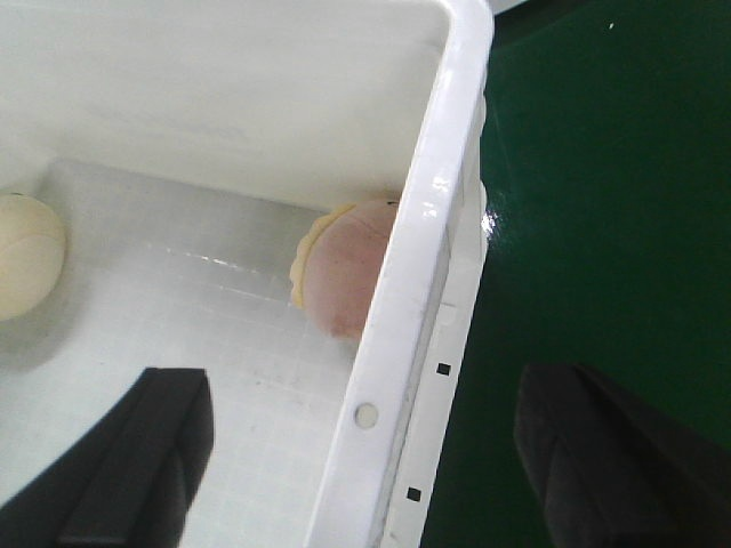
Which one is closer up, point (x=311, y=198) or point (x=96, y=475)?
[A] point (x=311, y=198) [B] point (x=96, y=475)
B
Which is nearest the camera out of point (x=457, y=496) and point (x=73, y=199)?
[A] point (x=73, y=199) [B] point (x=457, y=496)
B
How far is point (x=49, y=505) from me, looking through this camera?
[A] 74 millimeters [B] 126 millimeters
A
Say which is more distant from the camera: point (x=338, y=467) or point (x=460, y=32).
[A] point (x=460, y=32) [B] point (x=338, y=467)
A
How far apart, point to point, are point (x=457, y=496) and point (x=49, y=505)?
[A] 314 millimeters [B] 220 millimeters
A
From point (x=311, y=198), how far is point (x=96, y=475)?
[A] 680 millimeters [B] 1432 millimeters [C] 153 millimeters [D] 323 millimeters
D
